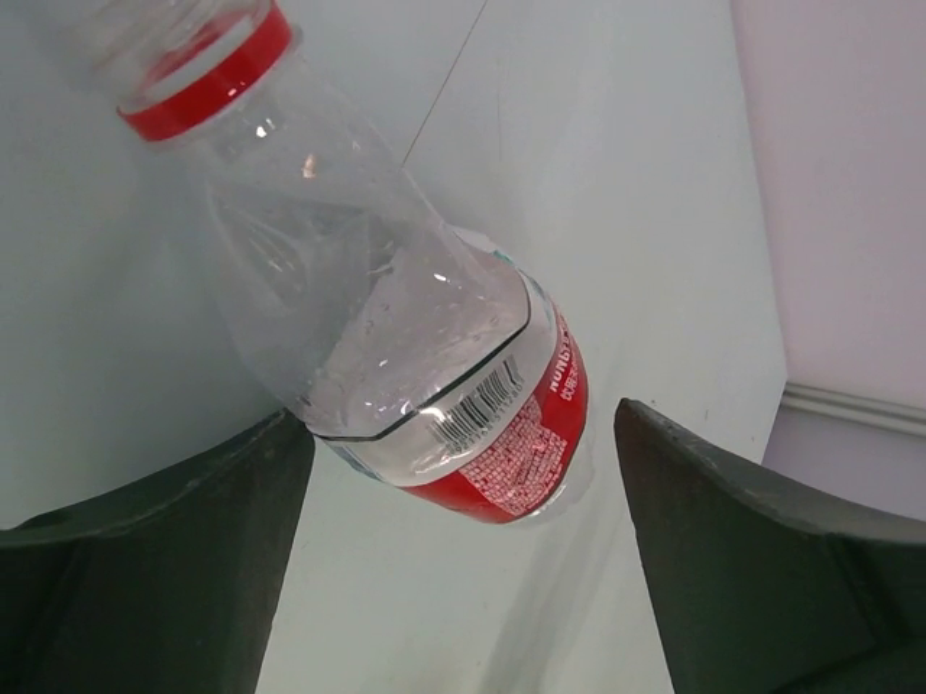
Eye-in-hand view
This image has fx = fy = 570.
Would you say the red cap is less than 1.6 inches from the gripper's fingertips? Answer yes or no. No
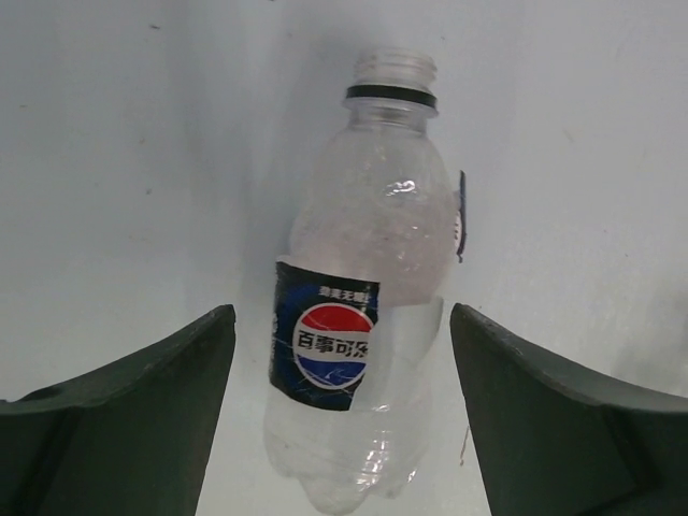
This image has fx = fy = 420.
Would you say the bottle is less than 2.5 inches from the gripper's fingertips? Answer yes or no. Yes
